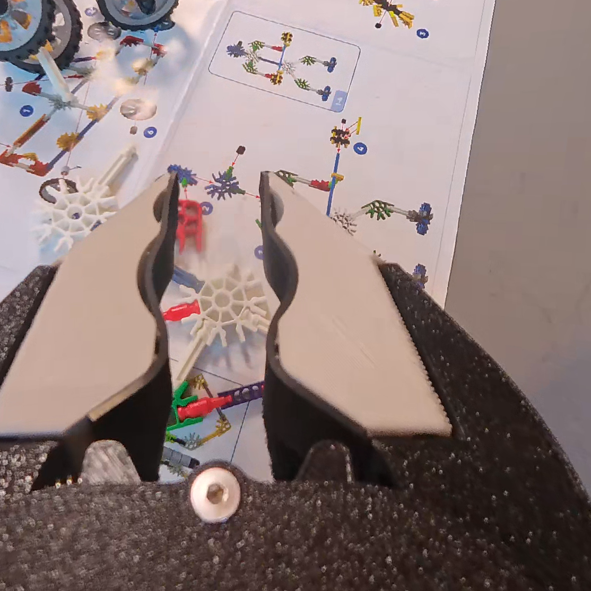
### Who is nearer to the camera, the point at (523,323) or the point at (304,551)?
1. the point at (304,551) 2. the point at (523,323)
1.

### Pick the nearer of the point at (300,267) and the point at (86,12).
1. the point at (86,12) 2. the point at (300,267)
2.

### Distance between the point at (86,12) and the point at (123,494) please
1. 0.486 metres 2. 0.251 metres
2.

